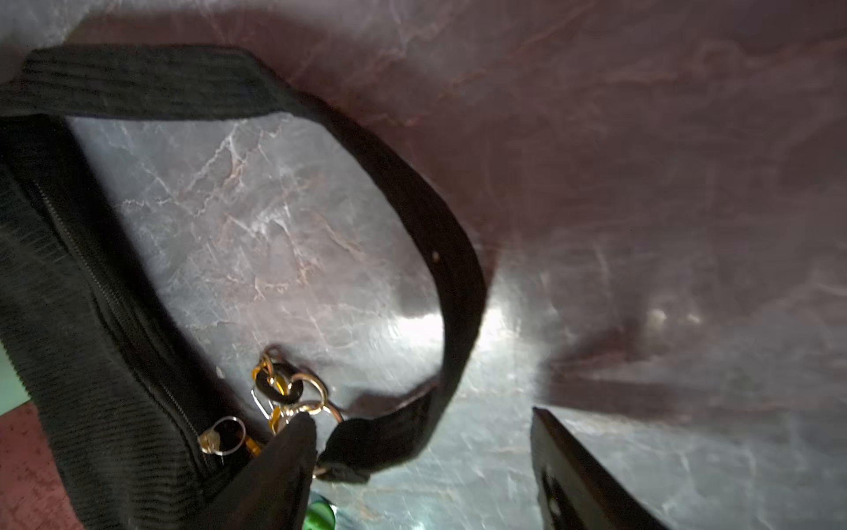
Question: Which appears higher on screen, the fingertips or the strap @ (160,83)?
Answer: the strap @ (160,83)

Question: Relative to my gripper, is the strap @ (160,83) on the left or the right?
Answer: left

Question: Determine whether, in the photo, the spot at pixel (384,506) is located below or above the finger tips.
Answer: below

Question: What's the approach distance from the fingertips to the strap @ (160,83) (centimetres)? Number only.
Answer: 5.7

